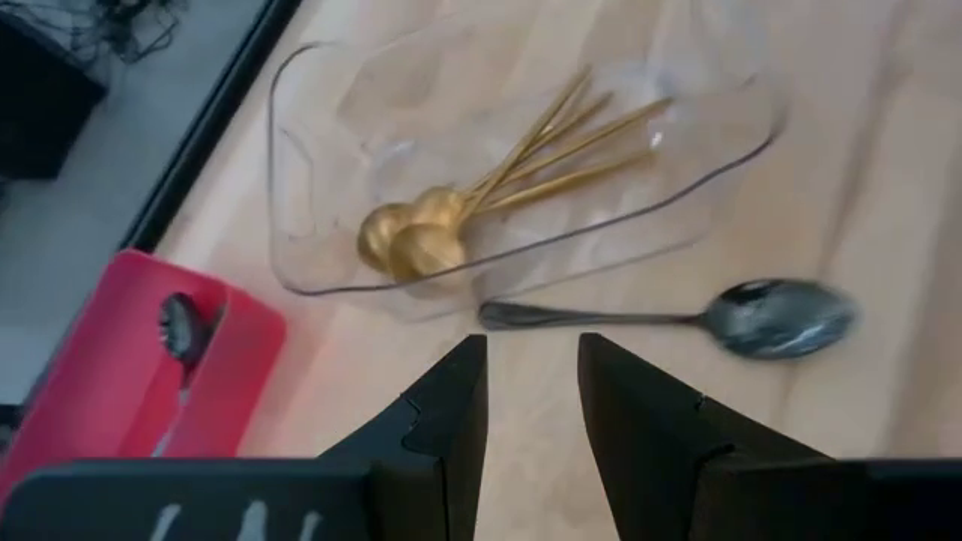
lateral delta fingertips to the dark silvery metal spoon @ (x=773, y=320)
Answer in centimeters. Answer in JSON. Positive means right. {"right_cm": 14.2}
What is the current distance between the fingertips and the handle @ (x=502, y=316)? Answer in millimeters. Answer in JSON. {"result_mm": 209}
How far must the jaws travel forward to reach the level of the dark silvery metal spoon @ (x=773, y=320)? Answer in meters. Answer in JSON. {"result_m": 0.136}
